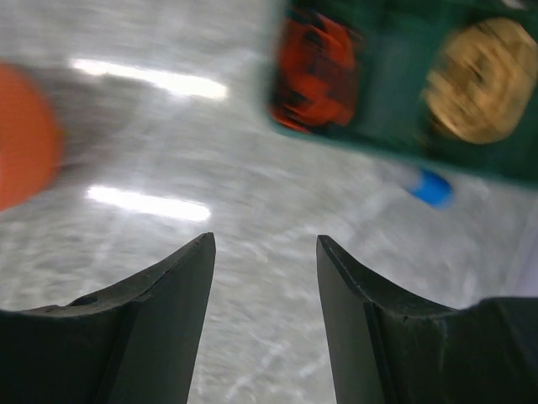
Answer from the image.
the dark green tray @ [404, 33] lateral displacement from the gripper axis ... Right 11.9 cm.
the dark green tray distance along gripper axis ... 22.0 cm.
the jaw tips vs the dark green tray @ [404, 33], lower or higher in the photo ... Lower.
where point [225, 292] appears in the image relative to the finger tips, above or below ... Below.
